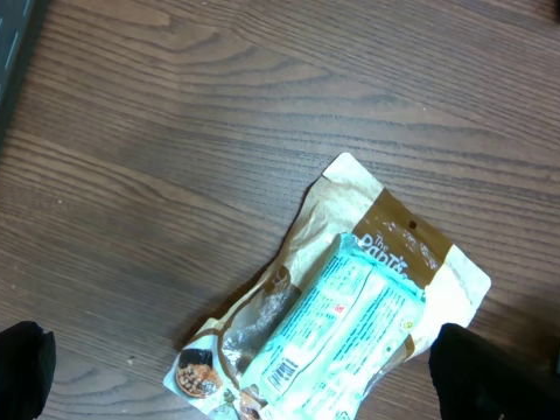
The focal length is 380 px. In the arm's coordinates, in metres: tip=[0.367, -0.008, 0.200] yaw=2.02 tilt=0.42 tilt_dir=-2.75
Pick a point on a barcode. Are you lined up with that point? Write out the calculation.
Barcode: at (282, 373)
Going straight down, the gripper lands at: (220, 243)
Error right in the image: about 0.043 m
Error up in the image: about -0.082 m
Image right, in the arm's axes = (cos(yaw), sin(yaw)) = (cos(2.02), sin(2.02)) = (-0.434, 0.901)
Image up, in the arm's axes = (-sin(yaw), cos(yaw)) = (-0.901, -0.434)
Move = error right * image right + error up * image up = 0.043 * (-0.434, 0.901) + (-0.082) * (-0.901, -0.434) = (0.055, 0.074) m
New position = tip + move = (0.367, -0.008) + (0.055, 0.074) = (0.422, 0.066) m
Distance to move = sqrt(0.055^2 + 0.074^2) = 0.092 m
Lined up (within 0.02 m)? 0.092 >= 0.02, so no
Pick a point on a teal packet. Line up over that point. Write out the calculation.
Teal packet: at (340, 334)
Going straight down, the gripper lands at: (220, 243)
Error right in the image: about 0.080 m
Error up in the image: about -0.053 m
Image right, in the arm's axes = (cos(yaw), sin(yaw)) = (cos(2.02), sin(2.02)) = (-0.434, 0.901)
Image up, in the arm's axes = (-sin(yaw), cos(yaw)) = (-0.901, -0.434)
Move = error right * image right + error up * image up = 0.080 * (-0.434, 0.901) + (-0.053) * (-0.901, -0.434) = (0.013, 0.095) m
New position = tip + move = (0.367, -0.008) + (0.013, 0.095) = (0.380, 0.087) m
Distance to move = sqrt(0.013^2 + 0.095^2) = 0.096 m
Lined up already (within 0.02 m)? 0.096 >= 0.02, so no
